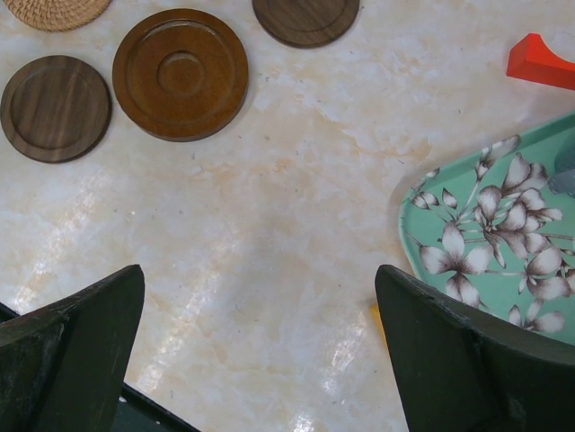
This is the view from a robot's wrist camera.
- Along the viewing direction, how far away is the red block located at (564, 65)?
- 30.8 centimetres from the camera.
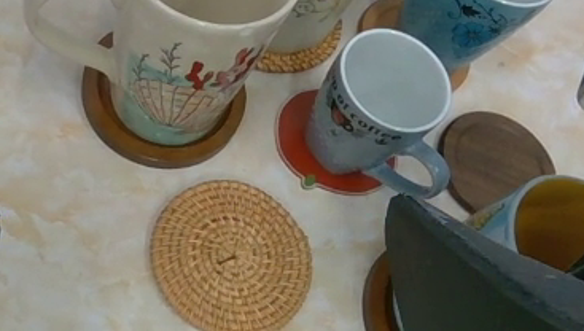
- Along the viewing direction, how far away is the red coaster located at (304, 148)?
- 47.0 centimetres from the camera.
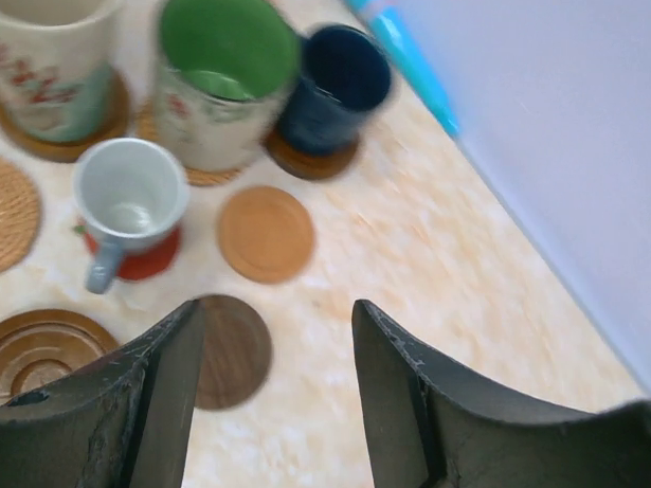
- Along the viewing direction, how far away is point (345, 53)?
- 41.2 centimetres from the camera.
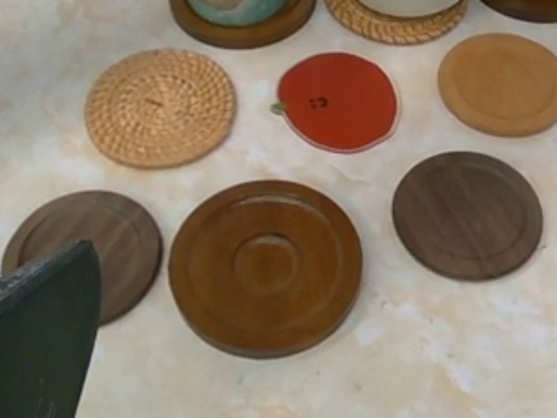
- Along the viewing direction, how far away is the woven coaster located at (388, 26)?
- 55.3 centimetres from the camera.
